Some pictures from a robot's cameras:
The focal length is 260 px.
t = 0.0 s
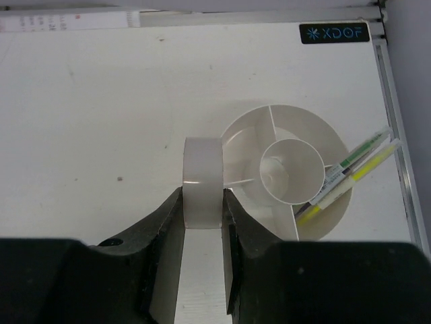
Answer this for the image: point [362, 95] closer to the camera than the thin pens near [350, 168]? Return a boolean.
false
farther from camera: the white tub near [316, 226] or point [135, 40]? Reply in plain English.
Point [135, 40], it's more distant.
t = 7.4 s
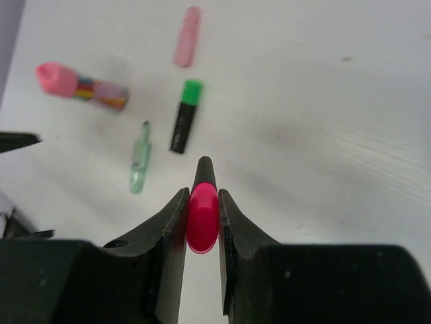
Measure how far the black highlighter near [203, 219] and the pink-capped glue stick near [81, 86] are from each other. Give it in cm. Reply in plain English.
Somewhere around 32.3 centimeters.
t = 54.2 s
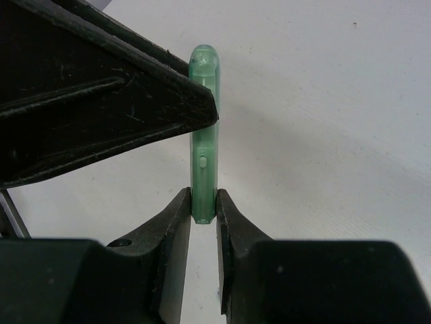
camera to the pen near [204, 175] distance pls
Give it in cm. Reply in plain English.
Estimated at 12.6 centimeters.
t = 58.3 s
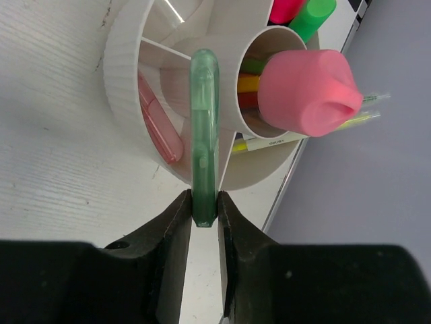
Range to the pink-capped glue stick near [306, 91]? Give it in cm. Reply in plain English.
Somewhere near 11.6 centimeters.
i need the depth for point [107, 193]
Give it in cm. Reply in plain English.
About 23.4 centimeters.
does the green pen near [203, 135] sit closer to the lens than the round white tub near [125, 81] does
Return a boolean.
true
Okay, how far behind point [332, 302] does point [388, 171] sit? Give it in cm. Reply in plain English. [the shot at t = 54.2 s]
24.0 centimeters.
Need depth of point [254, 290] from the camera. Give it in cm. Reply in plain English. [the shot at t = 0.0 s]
Point [254, 290] sits about 5.5 centimeters away.
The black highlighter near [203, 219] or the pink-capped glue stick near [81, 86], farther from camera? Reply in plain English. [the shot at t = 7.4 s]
The pink-capped glue stick.
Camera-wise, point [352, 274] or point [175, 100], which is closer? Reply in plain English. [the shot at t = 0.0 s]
That's point [352, 274].
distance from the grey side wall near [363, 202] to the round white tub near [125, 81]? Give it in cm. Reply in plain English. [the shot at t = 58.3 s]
approx 33.0 centimeters
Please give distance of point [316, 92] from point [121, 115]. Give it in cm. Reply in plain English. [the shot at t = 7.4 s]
Best guess: 31.3 centimeters.
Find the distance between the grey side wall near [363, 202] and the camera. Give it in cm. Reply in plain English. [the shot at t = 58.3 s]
It's 34.4 centimeters away.
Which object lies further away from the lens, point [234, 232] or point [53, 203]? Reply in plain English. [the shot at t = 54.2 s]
Looks like point [53, 203].
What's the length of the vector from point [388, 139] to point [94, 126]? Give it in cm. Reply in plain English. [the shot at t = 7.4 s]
I get 45.8 centimeters.
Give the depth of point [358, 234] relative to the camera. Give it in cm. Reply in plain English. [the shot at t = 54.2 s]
That's 25.8 centimeters.
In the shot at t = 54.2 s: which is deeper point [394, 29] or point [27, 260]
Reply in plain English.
Point [394, 29] is deeper.
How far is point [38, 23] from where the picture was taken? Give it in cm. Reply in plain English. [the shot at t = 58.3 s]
Roughly 17.3 centimeters from the viewpoint.
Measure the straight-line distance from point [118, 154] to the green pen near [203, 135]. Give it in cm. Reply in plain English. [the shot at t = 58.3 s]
Around 14.0 centimeters, point to point.
